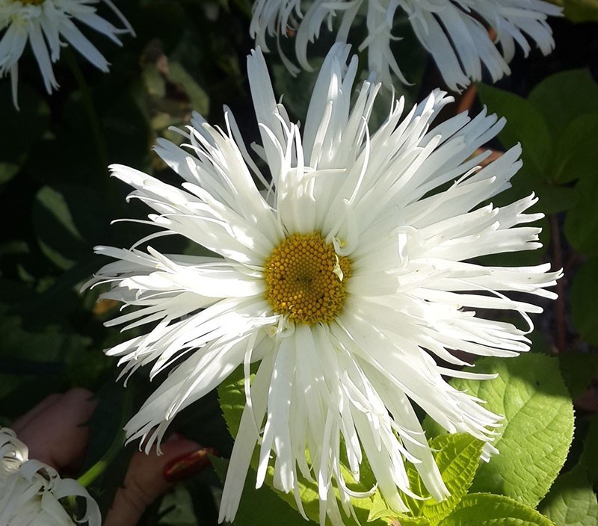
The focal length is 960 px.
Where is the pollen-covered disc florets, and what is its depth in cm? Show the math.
Location: (306, 279)
Endpoints: (291, 235), (324, 323)
Apparent size = sqrt((324 - 291)^2 + (323 - 235)^2) = 94 px
Physical size ≈ 2.3 cm
Depth = focal length * physical size / apparent size = 960 * 2.3 / 94 = 23.5 cm
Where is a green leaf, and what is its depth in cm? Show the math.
Location: (522, 425)
Endpoints: (522, 355), (525, 503)
Apparent size = sqrt((525 - 522)^2 + (503 - 355)^2) = 148 px
Physical size ≈ 3.7 cm
Depth = focal length * physical size / apparent size = 960 * 3.7 / 148 = 24.0 cm
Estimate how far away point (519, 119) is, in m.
0.294
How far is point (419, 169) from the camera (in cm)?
23.1
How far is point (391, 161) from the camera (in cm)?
23.5
